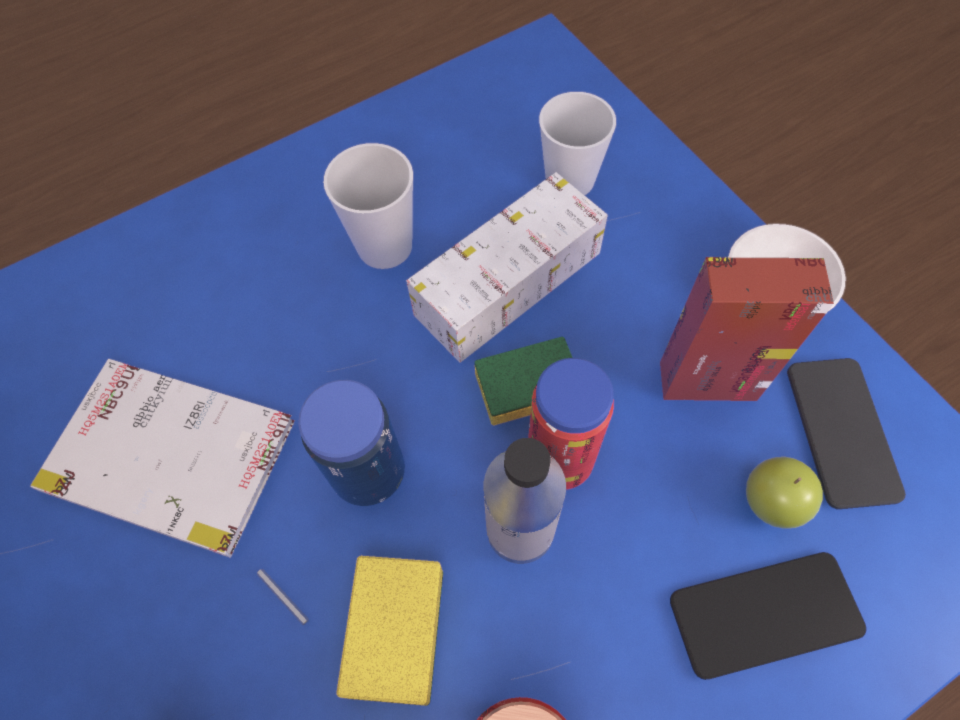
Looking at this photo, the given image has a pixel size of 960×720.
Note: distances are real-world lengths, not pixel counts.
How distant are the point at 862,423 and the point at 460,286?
0.390m

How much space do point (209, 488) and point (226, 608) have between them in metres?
0.105

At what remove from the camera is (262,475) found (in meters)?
0.655

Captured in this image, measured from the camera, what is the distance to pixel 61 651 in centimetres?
60.6

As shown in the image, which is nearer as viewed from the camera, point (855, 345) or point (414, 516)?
point (414, 516)

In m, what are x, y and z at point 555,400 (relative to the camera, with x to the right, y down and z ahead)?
(0.055, 0.029, 0.530)

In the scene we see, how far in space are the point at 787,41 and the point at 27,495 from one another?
1.961 m

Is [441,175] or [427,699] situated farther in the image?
[441,175]

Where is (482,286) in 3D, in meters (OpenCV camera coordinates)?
(0.002, -0.068, 0.677)

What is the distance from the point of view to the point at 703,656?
58.4 centimetres

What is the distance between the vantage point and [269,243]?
786mm

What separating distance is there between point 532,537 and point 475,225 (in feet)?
1.229

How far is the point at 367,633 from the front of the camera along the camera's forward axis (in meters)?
0.571

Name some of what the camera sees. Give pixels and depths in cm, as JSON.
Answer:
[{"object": "jar", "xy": [572, 415], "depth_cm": 52.5}, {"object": "cup", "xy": [577, 129], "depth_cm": 78.7}]

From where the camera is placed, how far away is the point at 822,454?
656 mm

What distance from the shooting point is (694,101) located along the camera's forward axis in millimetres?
1802

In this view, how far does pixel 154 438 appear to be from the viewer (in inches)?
26.52

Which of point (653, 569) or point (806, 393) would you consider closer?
point (653, 569)
